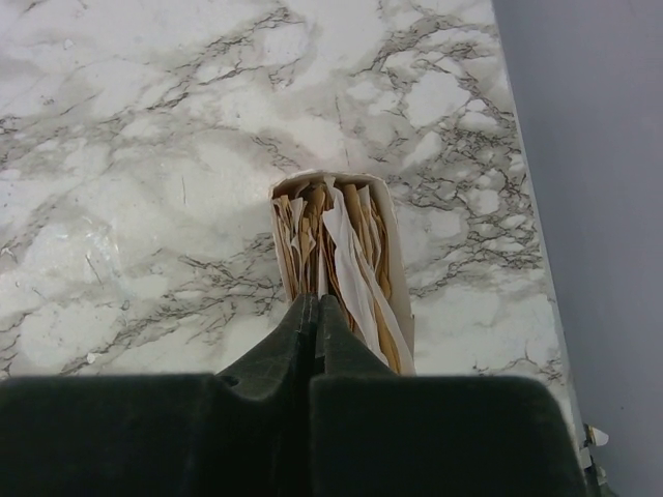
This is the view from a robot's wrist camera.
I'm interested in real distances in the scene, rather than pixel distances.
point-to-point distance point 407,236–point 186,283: 0.18 m.
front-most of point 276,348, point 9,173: Point 276,348.
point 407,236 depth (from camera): 0.34 m.
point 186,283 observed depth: 0.30 m.
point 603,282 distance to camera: 0.36 m.
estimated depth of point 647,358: 0.34 m.
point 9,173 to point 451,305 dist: 0.34 m.
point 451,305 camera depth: 0.35 m.
